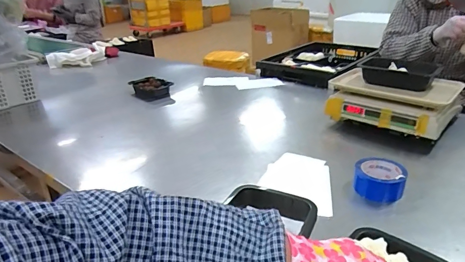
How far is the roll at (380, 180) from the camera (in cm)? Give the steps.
Opposite edges: (353, 180), (406, 180)
Real size ≈ 11.9 cm
Apparent size = 406 − 353 = 53 px
Focal length ≈ 340 px
Distance from the camera = focal length × real size ÷ apparent size = 340 × 11.9 ÷ 53 = 76.3 cm
